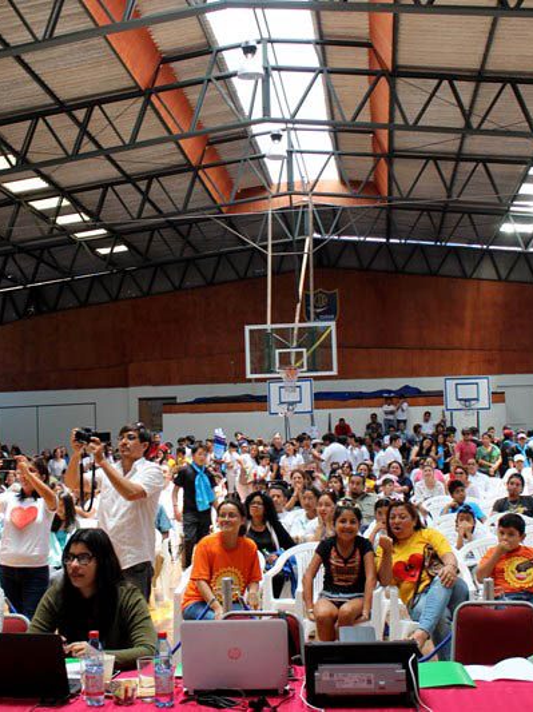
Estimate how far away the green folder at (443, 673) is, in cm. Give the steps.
Edge pixels: (418, 680), (473, 679)
Actual span ~ 20.0 cm
Span in the image = sqrt((473 - 418)**2 + (680 - 679)**2) = 55 px
Focal length ~ 930 px
Depth = focal length * actual span / span in the image = 930 * 20.0 / 55 = 338.2 cm
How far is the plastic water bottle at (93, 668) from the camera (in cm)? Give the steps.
Edge pixels: (92, 630), (95, 706)
Actual span ~ 27.3 cm
Span in the image = sqrt((95 - 92)**2 + (706 - 630)**2) = 76 px
Depth = focal length * actual span / span in the image = 930 * 27.3 / 76 = 334.1 cm
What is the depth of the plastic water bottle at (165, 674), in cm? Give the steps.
Edge pixels: (163, 632), (163, 707)
Actual span ~ 26.7 cm
Span in the image = 707 - 632 = 75 px
Depth = focal length * actual span / span in the image = 930 * 26.7 / 75 = 331.1 cm
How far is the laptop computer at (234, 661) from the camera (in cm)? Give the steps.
Edge pixels: (180, 657), (289, 657)
Actual span ~ 39.2 cm
Span in the image = 289 - 180 = 109 px
Depth = focal length * actual span / span in the image = 930 * 39.2 / 109 = 334.5 cm
